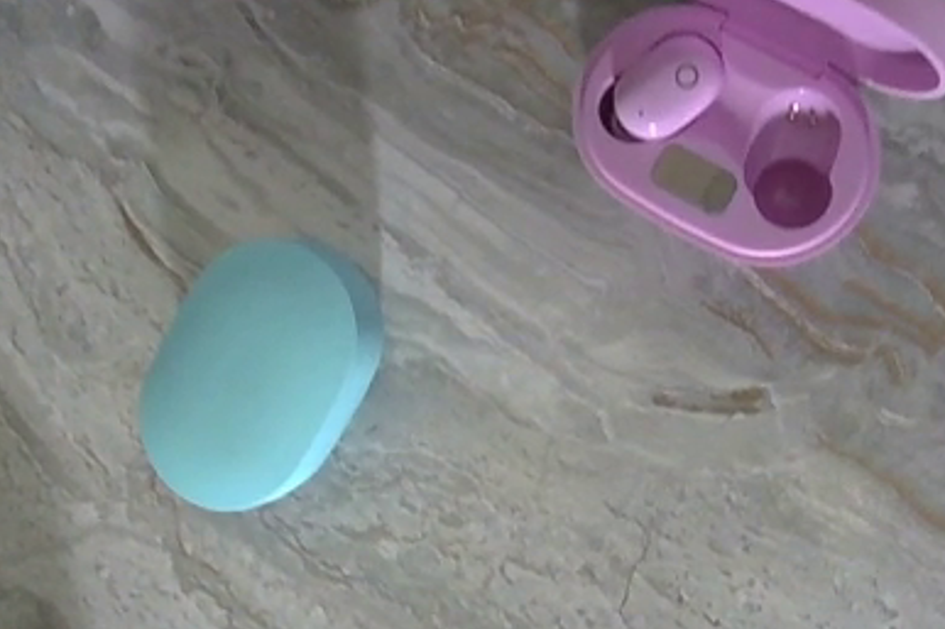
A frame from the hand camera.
If arms enter from the left and right edges of the photo and the nearer arm always does the grasp, should the right arm take the seated pink bud?
yes
Which should you avoid if you want the smaller object, the shut teal case near <263, 373> or the seated pink bud?
the shut teal case
With sorted(objs, key=lambda o: o.x), would the seated pink bud appear after or before a detection at the image's centre column?
after
If a claw at its widest opening fit the shut teal case near <263, 373> with no room to spare, could it pick up the seated pink bud?
yes
